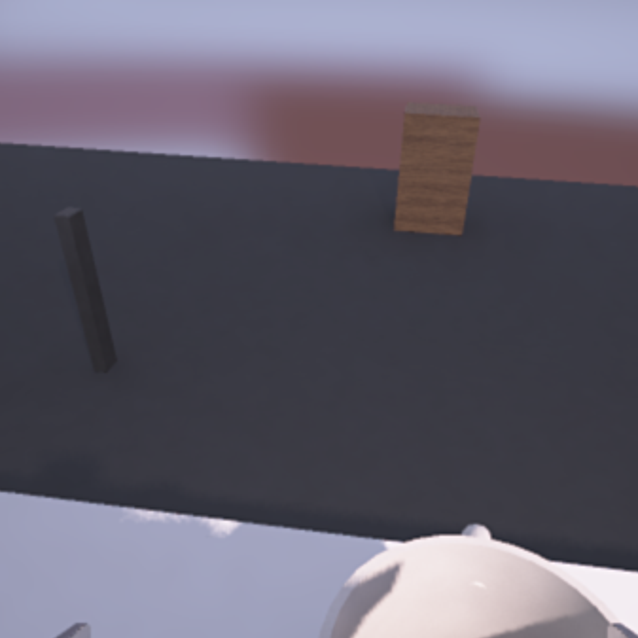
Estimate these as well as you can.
1. How much distance lies between pixel (x=99, y=372) and pixel (x=487, y=595), point to point? Use cm.
around 195 cm
2. Let me know the depth of pixel (x=498, y=294). Use cm.
around 254 cm
3. Of pixel (x=99, y=372) and pixel (x=487, y=595), which lies nearer to the camera?
pixel (x=487, y=595)
4. Find the depth of pixel (x=360, y=523). Use cm.
around 135 cm
5. Range to pixel (x=133, y=262)? Use cm.
around 280 cm
6. What depth does the camera see pixel (x=65, y=214) at? Use cm.
around 170 cm
7. Pixel (x=578, y=491) and pixel (x=133, y=262): distance? Use cm.
around 220 cm
